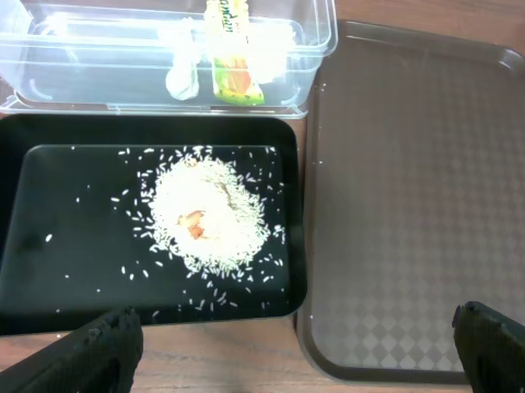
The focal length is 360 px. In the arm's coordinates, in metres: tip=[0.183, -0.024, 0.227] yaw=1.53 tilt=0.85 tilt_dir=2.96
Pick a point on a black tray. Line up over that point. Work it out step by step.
Black tray: pixel (28, 284)
Going straight down, the gripper lands at: (251, 333)
Error right in the image ≈ -0.190 m
Error up in the image ≈ 0.036 m
Image right, in the arm's axes = (cos(yaw), sin(yaw)) = (cos(1.53), sin(1.53)) = (0.041, 0.999)
Image up, in the arm's axes = (-sin(yaw), cos(yaw)) = (-0.999, 0.041)
Move = error right × image right + error up × image up = -0.190 × (0.041, 0.999) + 0.036 × (-0.999, 0.041) = (-0.044, -0.188) m
Target = tip + move = (0.183, -0.024) + (-0.044, -0.188) = (0.139, -0.212) m
Distance to move = √((-0.044)² + (-0.188)²) = 0.193 m
Lined up before the move (within 0.02 m)? 0.193 ≥ 0.02, so no
